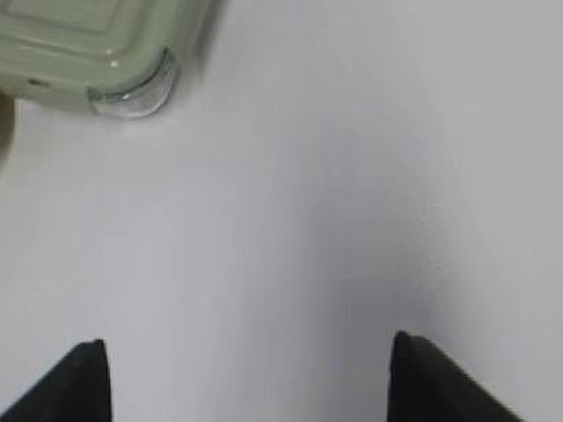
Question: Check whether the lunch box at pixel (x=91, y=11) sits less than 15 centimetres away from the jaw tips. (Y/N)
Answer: N.

